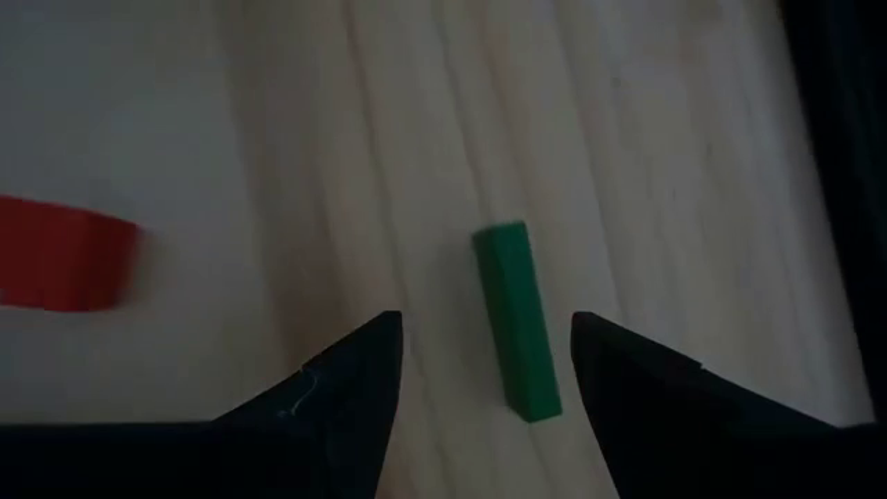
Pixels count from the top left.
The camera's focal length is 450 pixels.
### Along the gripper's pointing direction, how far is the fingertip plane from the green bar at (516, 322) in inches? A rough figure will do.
2 inches

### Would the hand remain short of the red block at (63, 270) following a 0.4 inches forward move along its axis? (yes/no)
yes

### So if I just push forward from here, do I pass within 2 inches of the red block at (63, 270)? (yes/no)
no

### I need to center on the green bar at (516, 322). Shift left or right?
right

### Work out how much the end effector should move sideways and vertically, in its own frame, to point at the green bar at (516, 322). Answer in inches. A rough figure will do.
right: 1 inch, down: 1 inch

